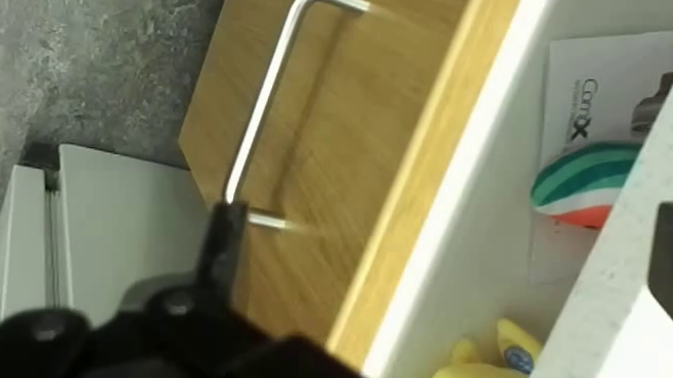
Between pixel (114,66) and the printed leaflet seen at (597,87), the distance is 74cm.
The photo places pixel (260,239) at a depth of 36cm.
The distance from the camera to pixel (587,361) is 30cm.
